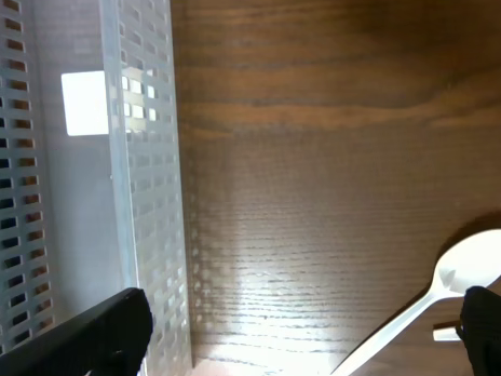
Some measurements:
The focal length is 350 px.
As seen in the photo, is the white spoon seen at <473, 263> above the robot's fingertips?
Yes.
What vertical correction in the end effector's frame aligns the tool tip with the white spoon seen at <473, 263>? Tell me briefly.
Move 7.7 centimeters down.
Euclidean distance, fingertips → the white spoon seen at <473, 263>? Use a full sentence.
The white spoon seen at <473, 263> lies roughly 19.2 centimeters from the fingertips.
